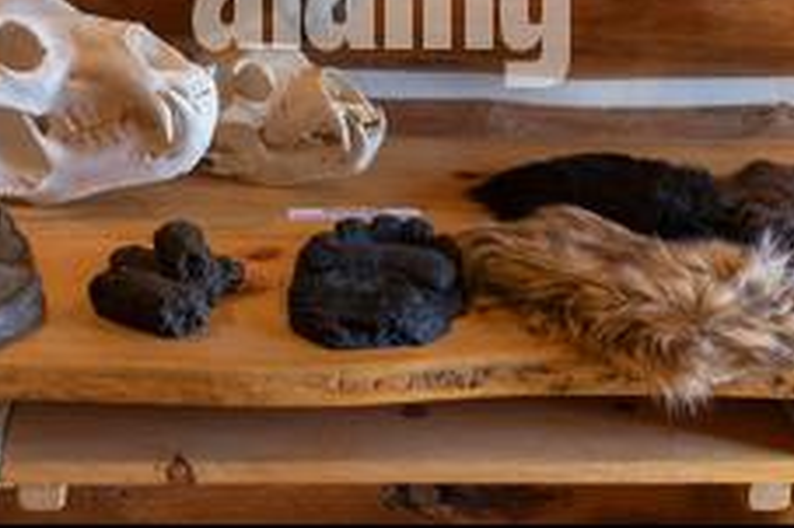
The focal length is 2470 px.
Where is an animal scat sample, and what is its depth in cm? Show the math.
Position in the image: (376, 284)
Edge pixels: (288, 298), (459, 274)
Span in the image = √((459 - 288)² + (298 - 274)²) = 173 px
Real span ≈ 14.0 cm
Distance from the camera = focal length · real span / span in the image = 2470 · 14.0 / 173 = 199.9 cm
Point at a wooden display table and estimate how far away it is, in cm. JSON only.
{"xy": [400, 393], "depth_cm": 193.9}
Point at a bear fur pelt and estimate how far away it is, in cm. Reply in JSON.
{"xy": [655, 298], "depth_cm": 196.7}
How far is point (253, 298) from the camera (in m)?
2.037
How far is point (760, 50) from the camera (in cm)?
255.1
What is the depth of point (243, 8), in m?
2.458
